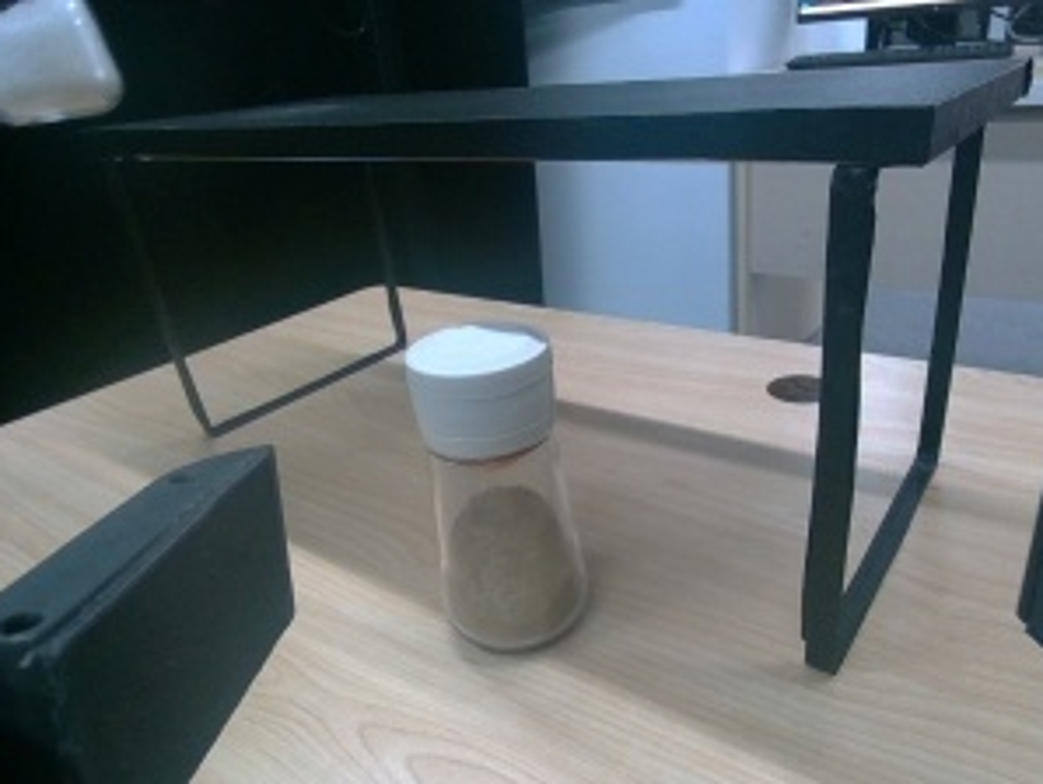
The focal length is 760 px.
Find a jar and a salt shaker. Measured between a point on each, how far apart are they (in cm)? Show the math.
Jar: pixel (40, 71), depth: about 41.6 cm
Salt shaker: pixel (481, 390), depth: about 32.3 cm
Offset in the image plane: about 31.3 cm
Depth offset = 41.6 - 32.3 = 9.3 cm
Distance = sqrt(offset in the image plane^2 + depth offset^2) = sqrt(31.3^2 + 9.3^2) = 32.7 cm
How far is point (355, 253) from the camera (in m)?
1.466
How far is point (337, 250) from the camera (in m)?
1.429
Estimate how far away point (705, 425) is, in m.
0.638
